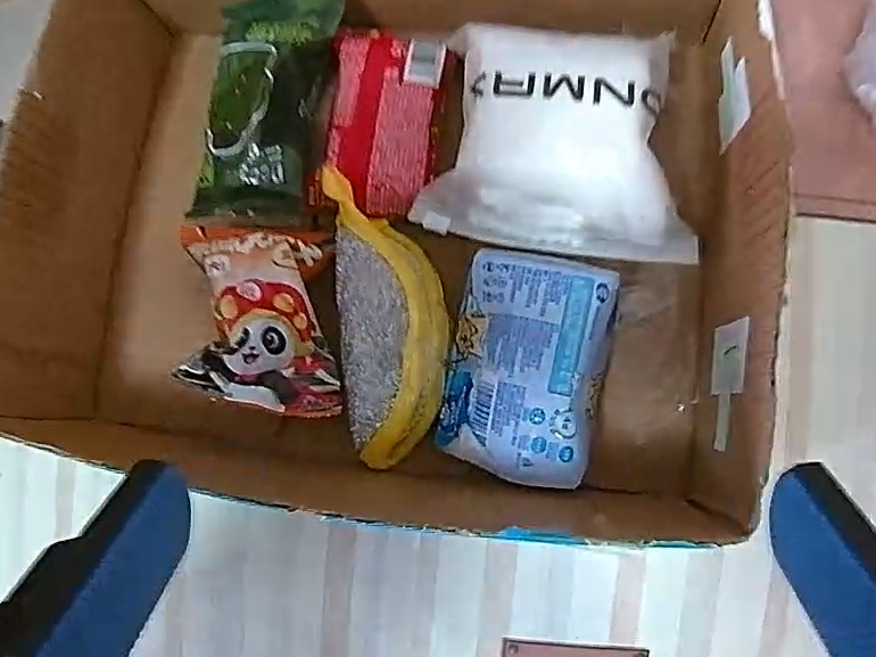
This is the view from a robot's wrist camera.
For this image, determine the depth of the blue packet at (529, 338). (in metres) approximately 0.287m
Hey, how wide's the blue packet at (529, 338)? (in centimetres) approximately 7.0cm
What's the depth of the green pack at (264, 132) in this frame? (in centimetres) approximately 32.4cm
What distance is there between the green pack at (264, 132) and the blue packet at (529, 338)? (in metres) approximately 0.160m
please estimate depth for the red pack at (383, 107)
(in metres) approximately 0.330m
